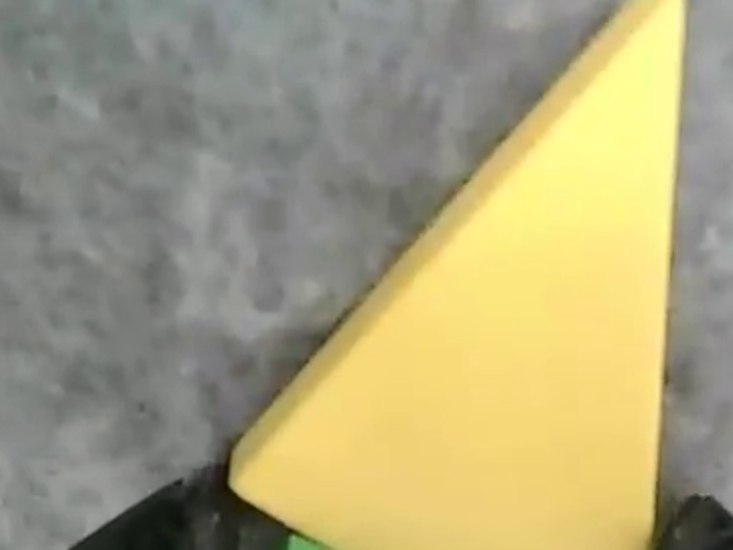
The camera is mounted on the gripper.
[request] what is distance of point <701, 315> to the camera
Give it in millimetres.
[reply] Around 112 mm.
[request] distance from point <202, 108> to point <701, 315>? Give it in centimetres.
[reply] My estimate is 6.2 cm.
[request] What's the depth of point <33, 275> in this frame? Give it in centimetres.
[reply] I'd say 10.1 cm.
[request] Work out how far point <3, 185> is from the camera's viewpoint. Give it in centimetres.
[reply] It's about 9.6 cm away.
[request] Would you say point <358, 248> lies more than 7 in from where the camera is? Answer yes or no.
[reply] no
